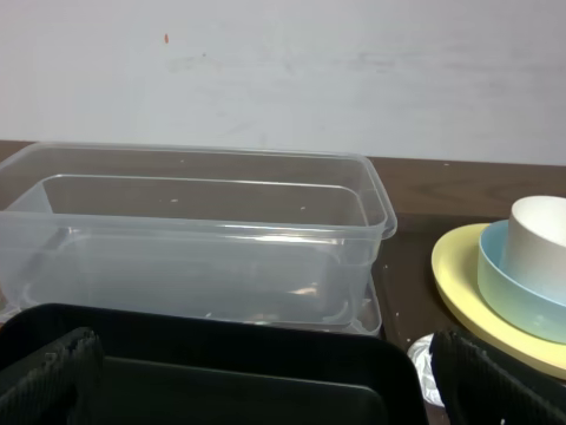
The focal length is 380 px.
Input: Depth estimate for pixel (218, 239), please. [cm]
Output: approx. 25.9 cm
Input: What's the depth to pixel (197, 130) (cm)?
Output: approx. 60.8 cm
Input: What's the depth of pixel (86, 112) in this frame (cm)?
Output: approx. 60.4 cm
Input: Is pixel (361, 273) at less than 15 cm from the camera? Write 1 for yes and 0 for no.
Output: 0
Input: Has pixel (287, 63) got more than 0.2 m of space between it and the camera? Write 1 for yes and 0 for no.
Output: 1
